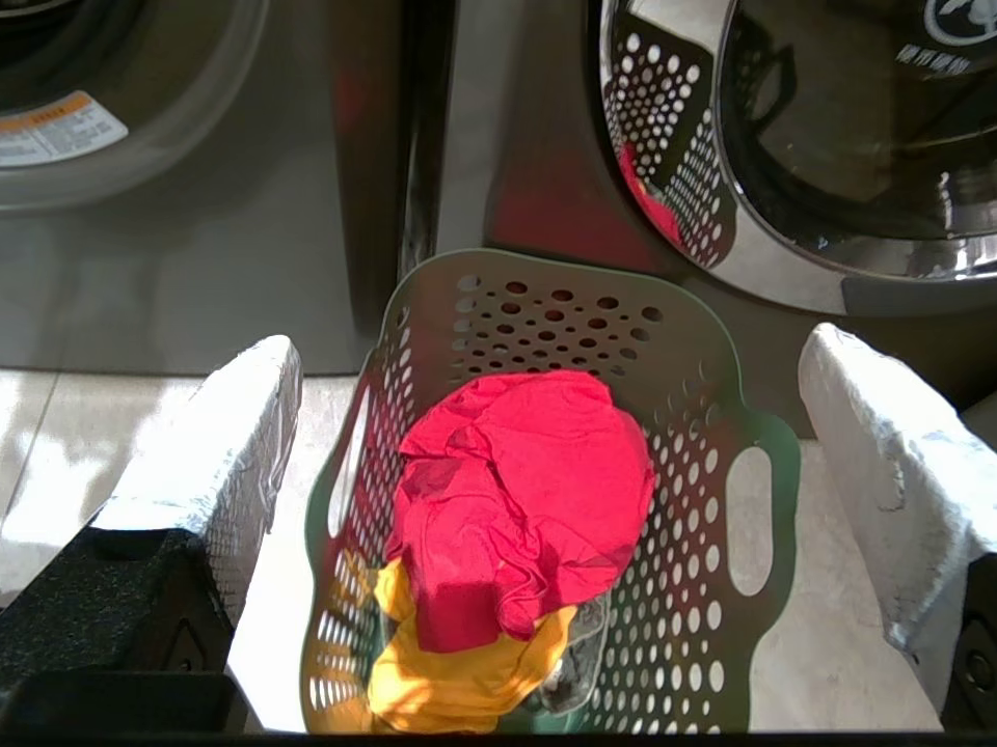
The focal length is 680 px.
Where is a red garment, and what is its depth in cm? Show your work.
Position in the image: (529, 478)
Edges: (498, 375), (537, 618)
Size in pixels = sqrt((537 - 498)**2 + (618 - 375)**2) = 246 px
Real size ~ 22.6 cm
Distance from the camera = focal length * real size / size in pixels = 680 * 22.6 / 246 = 62.5 cm
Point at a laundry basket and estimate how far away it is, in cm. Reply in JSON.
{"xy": [496, 312], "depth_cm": 59.2}
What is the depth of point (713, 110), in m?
0.401
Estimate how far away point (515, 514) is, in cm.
59.5
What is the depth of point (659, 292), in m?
0.544
